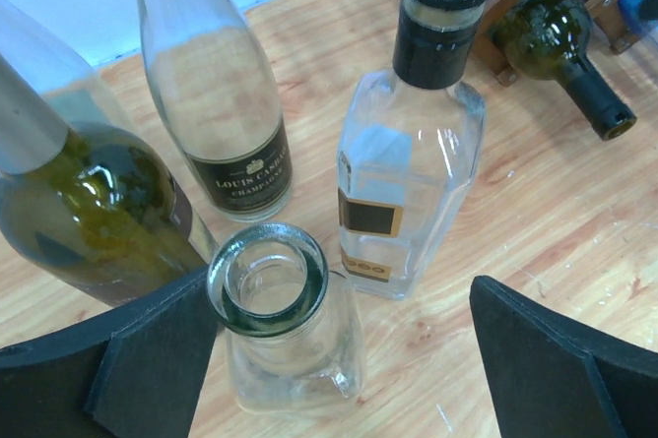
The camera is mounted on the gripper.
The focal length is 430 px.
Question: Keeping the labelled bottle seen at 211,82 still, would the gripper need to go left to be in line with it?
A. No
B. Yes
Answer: B.

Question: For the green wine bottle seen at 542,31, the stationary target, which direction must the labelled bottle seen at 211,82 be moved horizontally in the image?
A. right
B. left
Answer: A.

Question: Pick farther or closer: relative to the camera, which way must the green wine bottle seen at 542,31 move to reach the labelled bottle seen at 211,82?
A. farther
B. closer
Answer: B.

